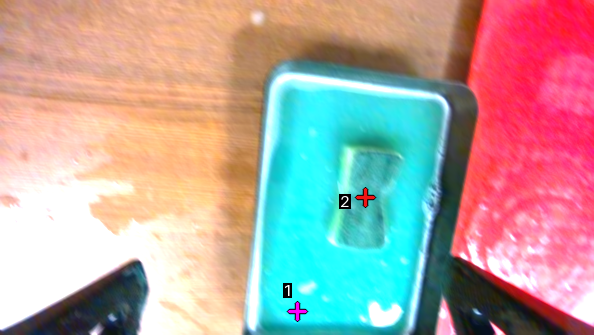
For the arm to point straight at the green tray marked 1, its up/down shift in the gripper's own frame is 19 centimeters down.
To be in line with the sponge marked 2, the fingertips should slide 6 centimeters to the right.
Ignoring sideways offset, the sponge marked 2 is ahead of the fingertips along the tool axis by 17 centimeters.
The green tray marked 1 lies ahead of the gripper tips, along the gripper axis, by 14 centimeters.
